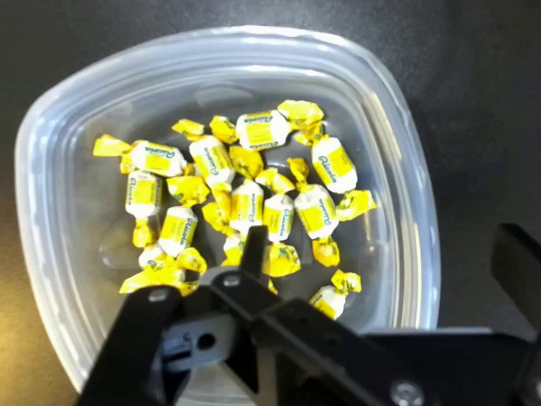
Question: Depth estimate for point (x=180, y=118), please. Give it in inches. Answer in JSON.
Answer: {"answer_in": 8.8}

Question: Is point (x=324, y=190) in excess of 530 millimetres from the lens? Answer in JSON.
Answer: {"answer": false}

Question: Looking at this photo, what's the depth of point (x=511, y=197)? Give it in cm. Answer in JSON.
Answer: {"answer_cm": 20.4}

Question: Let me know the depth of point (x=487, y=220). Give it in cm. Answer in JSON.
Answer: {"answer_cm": 20.9}

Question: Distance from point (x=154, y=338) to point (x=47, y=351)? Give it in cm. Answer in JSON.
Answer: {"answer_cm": 24.1}

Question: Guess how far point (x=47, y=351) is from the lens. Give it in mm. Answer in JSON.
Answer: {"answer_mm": 290}

